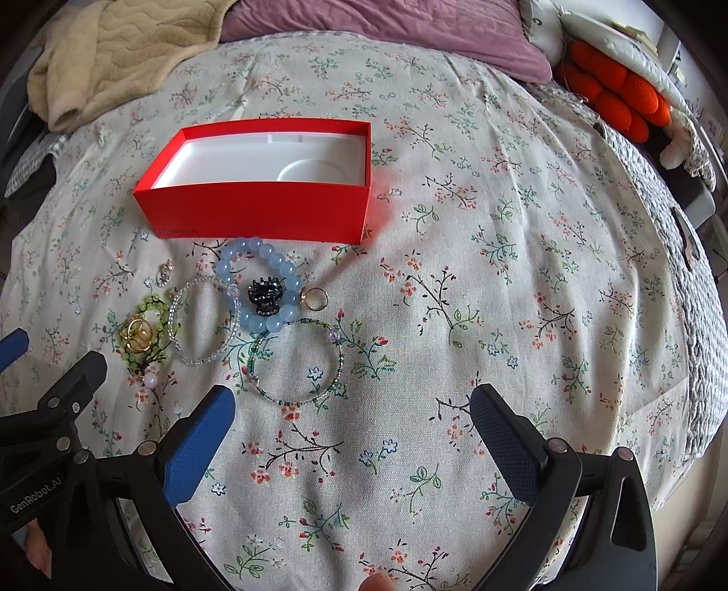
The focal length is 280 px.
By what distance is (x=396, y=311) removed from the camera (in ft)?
0.62

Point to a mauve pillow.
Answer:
[387, 22]

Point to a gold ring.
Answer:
(315,298)

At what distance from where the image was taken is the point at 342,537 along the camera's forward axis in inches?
4.99

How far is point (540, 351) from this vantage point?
0.18 meters

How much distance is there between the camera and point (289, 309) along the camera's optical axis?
0.616 feet

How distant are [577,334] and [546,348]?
38mm

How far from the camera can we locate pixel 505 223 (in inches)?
9.07

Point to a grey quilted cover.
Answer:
(701, 345)

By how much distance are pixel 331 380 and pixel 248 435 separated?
64 millimetres

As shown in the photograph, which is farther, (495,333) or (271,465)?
(495,333)

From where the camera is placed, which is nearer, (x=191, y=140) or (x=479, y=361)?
(x=479, y=361)

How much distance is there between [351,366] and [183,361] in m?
0.12

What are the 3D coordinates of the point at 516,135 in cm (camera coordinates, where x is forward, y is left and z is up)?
(29.2, -22.6, 24.4)

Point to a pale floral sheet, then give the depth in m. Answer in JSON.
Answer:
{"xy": [500, 282], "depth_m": 0.205}

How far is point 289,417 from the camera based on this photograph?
15.9 cm

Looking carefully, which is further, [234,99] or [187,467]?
[234,99]

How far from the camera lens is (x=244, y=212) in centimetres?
17.9

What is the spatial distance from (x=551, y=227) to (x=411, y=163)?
16.4 centimetres

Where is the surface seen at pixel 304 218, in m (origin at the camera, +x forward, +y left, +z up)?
(0.186, 0.036, 0.062)

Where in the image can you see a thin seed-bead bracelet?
[296, 363]

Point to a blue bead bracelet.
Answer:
(286,270)

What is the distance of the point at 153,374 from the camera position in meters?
0.16
